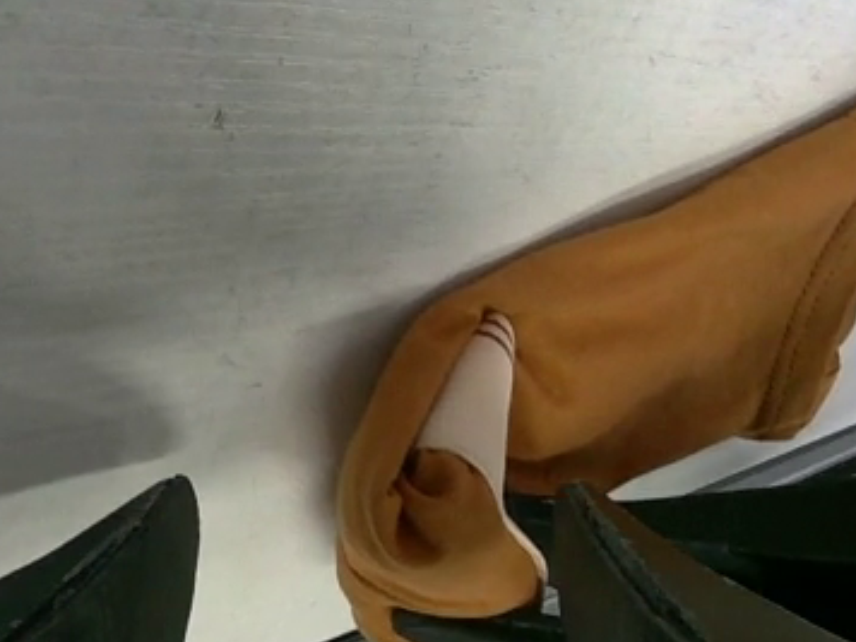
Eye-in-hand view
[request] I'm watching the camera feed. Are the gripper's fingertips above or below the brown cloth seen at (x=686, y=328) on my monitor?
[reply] Below
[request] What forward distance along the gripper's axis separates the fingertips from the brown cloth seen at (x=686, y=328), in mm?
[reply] About 63 mm
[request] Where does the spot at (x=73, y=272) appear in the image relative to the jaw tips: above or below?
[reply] Above
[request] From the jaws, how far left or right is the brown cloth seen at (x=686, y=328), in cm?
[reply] 6.5 cm right
